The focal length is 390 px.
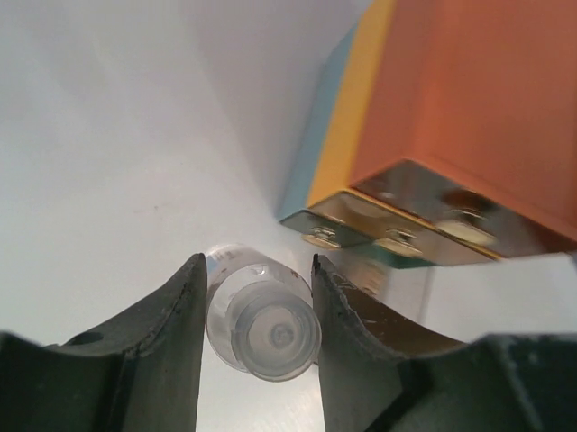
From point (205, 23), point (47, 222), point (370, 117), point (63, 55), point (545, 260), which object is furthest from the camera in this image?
point (545, 260)

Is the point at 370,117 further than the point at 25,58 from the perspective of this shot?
No

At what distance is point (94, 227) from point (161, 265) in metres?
0.07

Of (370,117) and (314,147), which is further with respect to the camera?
(314,147)

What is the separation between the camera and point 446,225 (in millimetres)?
278

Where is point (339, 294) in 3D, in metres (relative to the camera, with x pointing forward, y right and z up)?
(0.102, 0.013, -0.021)

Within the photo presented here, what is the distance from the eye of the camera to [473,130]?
25.3cm

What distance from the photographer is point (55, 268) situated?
13.22 inches

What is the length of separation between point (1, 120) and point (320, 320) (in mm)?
373

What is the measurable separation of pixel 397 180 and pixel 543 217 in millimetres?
97

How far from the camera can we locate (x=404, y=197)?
27.8cm

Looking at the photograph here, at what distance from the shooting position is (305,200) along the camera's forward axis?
36.9 centimetres

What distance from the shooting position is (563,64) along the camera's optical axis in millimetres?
301

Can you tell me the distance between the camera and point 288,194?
0.43m

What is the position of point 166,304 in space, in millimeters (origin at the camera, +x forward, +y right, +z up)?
(93, -30, -22)

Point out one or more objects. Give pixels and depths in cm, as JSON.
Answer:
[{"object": "tube", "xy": [263, 320], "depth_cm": 12.4}]

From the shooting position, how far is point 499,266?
54.1cm

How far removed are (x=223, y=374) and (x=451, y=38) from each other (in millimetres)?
341
